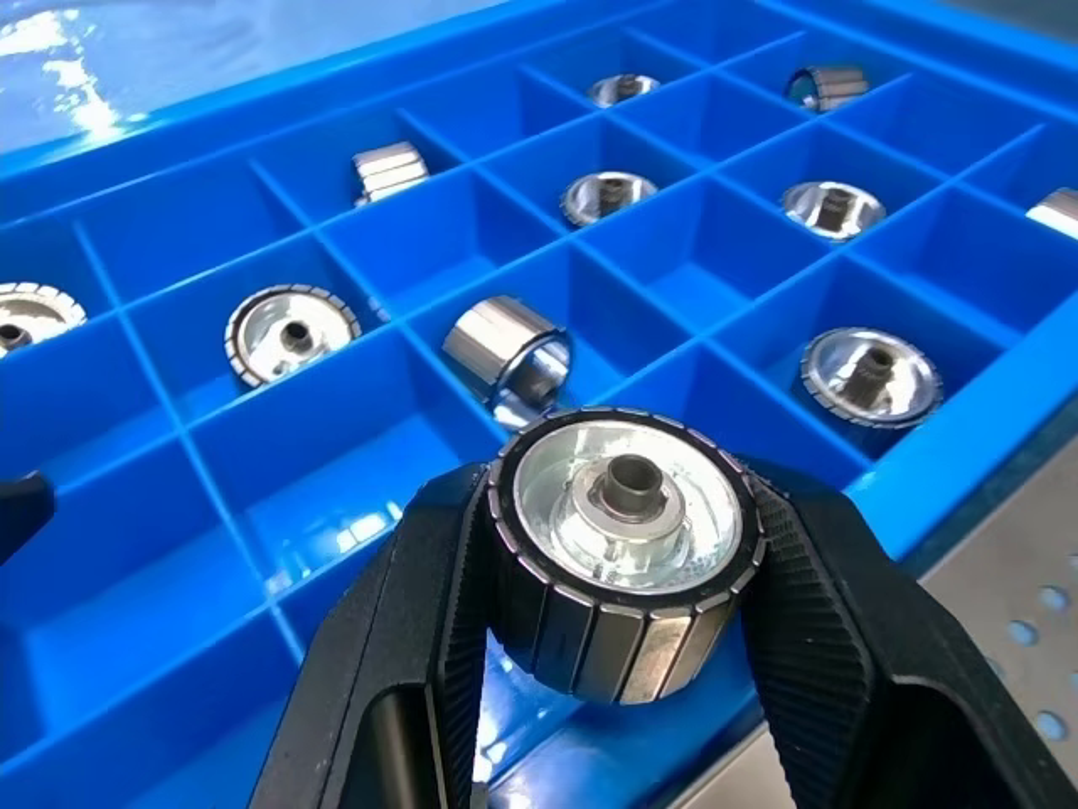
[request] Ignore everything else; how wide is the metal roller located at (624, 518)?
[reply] 3.2 centimeters
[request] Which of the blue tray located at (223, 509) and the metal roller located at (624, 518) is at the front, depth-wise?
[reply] the metal roller
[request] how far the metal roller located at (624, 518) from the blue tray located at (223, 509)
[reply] 10.1 centimeters
